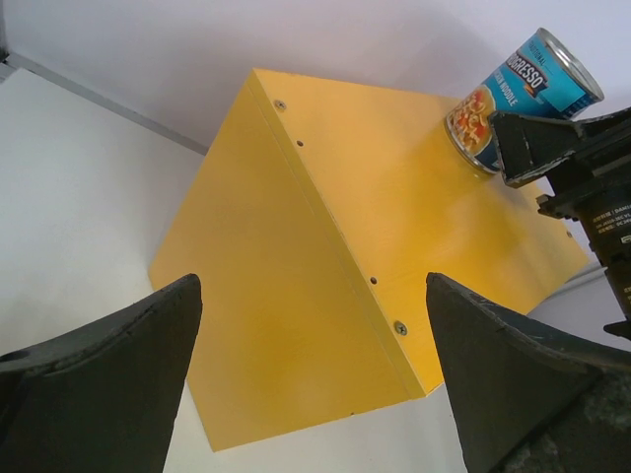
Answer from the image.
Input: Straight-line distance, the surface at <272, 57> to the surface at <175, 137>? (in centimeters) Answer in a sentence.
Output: The actual distance between the surface at <272, 57> and the surface at <175, 137> is close to 22.9 cm.
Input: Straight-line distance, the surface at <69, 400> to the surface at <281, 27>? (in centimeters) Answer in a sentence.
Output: The actual distance between the surface at <69, 400> and the surface at <281, 27> is close to 54.6 cm.
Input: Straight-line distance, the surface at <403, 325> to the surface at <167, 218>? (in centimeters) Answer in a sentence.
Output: The actual distance between the surface at <403, 325> and the surface at <167, 218> is close to 45.1 cm.
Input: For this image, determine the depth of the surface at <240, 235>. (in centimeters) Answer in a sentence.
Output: Along the camera's viewing axis, the surface at <240, 235> is 31.9 cm out.
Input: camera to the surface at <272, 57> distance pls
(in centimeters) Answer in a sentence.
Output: Along the camera's viewing axis, the surface at <272, 57> is 55.1 cm out.
